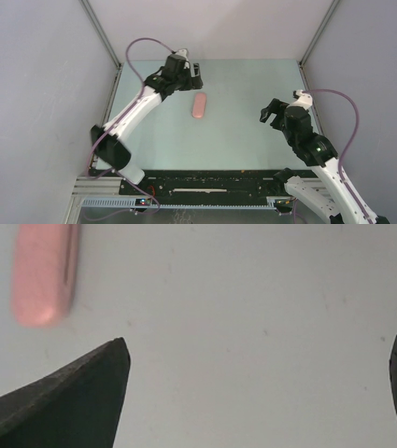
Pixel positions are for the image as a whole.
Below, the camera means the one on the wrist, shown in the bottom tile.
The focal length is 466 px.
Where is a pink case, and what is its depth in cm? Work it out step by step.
Position in the image: (46, 254)
Edges: (14, 251), (77, 257)
Size in the image = sqrt((77 - 14)**2 + (257 - 251)**2) = 63 px
Real size ~ 6.4 cm
Distance = focal length * real size / size in the image = 466 * 6.4 / 63 = 47.3 cm
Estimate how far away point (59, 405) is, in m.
0.099
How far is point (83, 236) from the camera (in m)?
0.508
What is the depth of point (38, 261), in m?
0.473
